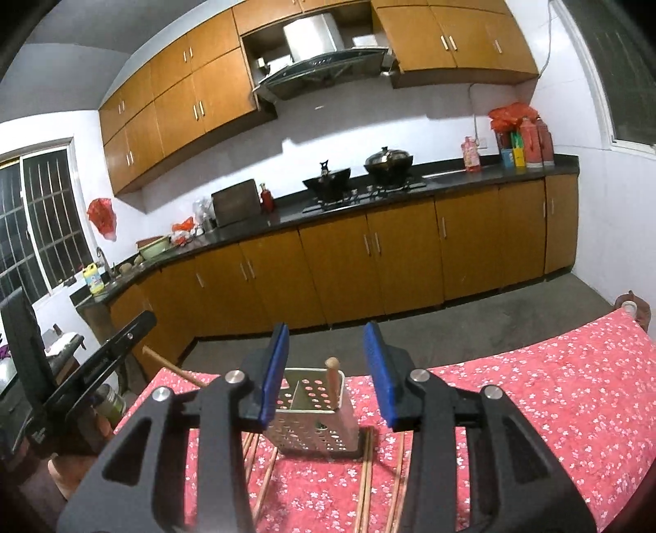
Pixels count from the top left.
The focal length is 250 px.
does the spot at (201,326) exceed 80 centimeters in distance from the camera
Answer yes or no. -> Yes.
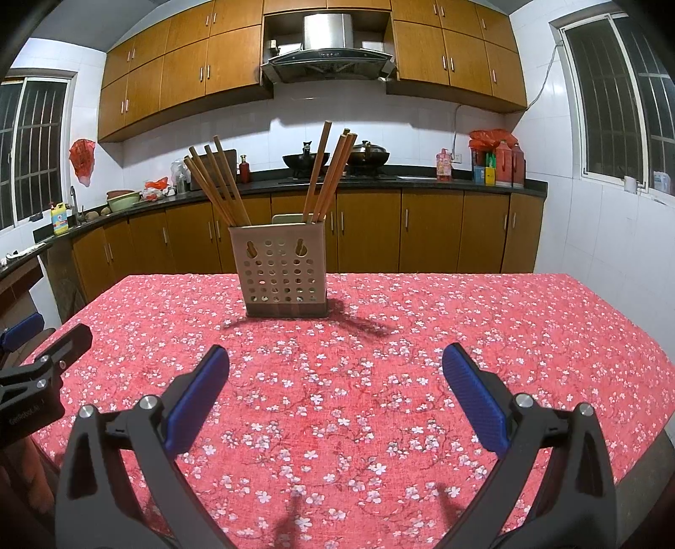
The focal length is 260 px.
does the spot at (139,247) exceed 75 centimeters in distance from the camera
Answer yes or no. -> Yes.
